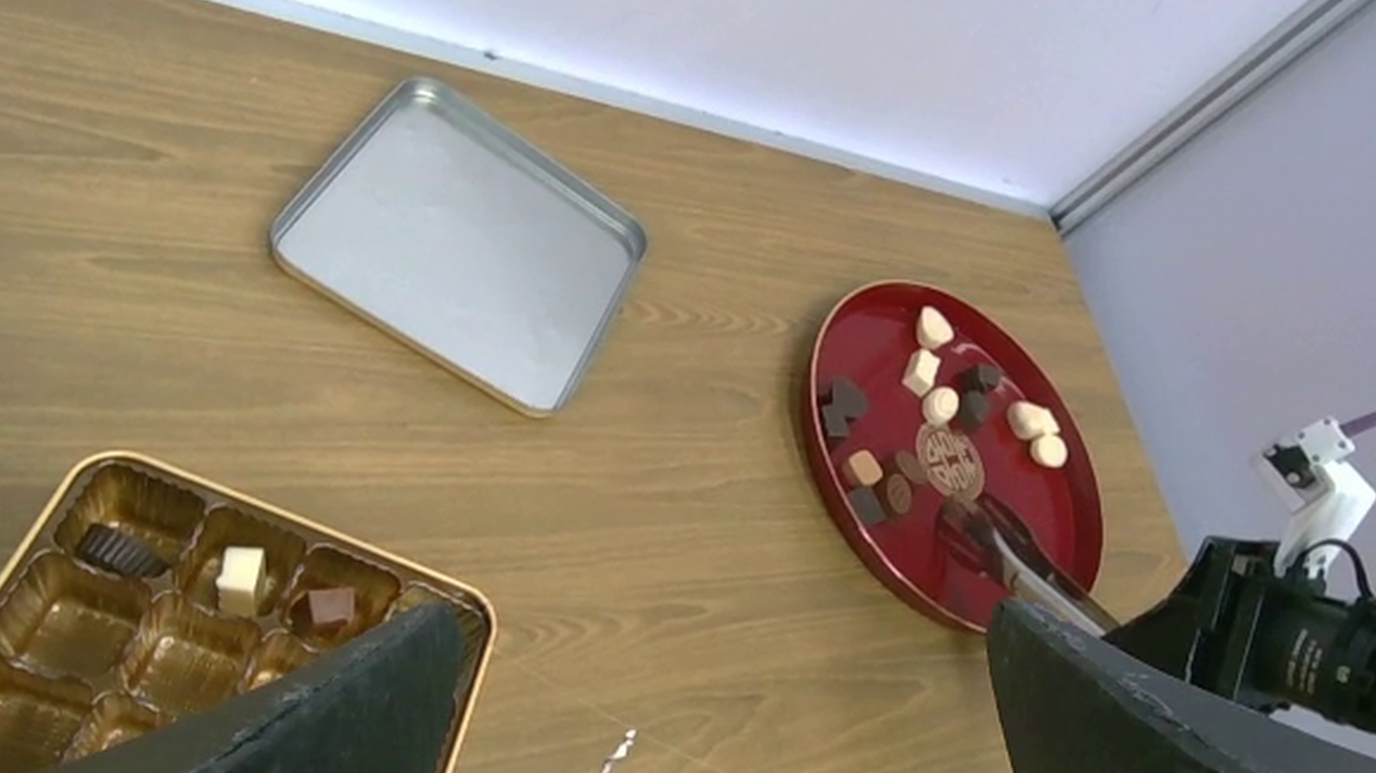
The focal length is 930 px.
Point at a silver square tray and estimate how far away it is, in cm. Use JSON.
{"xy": [440, 226], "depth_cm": 56.5}
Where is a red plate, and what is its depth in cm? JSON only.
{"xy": [867, 340], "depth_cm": 73.1}
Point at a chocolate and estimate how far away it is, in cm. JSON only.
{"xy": [112, 551], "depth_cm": 38.0}
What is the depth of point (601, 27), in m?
0.67
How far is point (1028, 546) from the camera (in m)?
0.68
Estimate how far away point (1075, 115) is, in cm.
88.9
